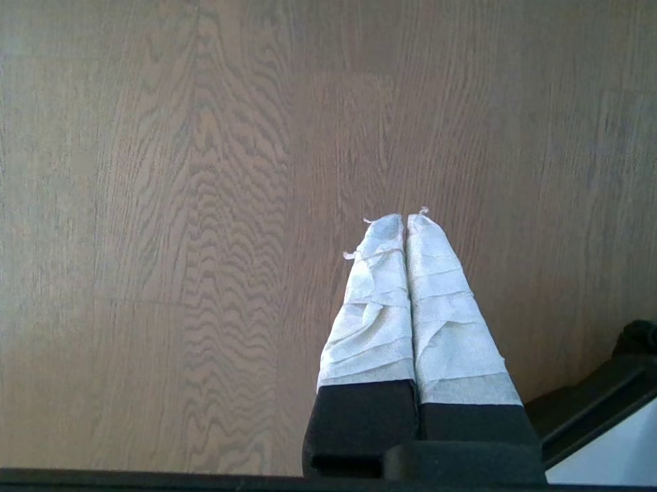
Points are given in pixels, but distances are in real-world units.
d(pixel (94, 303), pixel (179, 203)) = 186 mm.
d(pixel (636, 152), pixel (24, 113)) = 809 mm.
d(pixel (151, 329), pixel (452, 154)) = 470 mm.
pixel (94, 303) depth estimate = 631 mm.
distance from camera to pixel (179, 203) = 608 mm.
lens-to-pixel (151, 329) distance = 625 mm.
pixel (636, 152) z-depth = 543 mm.
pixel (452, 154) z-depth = 568 mm.
